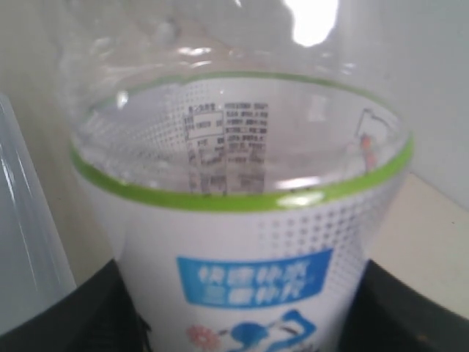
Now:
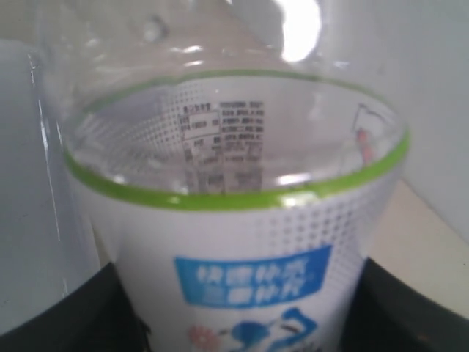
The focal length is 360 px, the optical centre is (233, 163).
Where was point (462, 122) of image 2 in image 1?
[422, 83]
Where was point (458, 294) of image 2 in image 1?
[448, 251]
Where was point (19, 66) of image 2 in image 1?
out of view
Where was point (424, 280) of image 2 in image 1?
[412, 244]
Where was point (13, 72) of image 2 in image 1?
out of view
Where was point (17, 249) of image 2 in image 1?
out of view
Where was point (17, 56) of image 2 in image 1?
out of view
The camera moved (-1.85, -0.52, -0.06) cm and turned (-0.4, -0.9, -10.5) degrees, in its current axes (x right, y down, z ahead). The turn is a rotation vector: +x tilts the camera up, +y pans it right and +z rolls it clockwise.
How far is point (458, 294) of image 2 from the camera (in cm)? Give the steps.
Same point in image 1: (448, 251)
Lens distortion: small
With the camera's turn undone = (448, 251) rotated by (0.4, 0.9, 10.5) degrees = (436, 288)
Parallax in x = 436 - 458 = -22 px
Pixels from centre = 436 - 233 = 203 px
Depth = (focal length * move right - pixels from centre * move ahead) / parallax = (360 * (-1.85) - 203 * (-0.06)) / (-22) = (-666 - (-12.18)) / (-22) = -653.82 / (-22) = 29.7 cm
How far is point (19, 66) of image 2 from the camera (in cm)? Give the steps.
Same point in image 1: out of view, so can't triangulate
Depth: about 28.6 cm
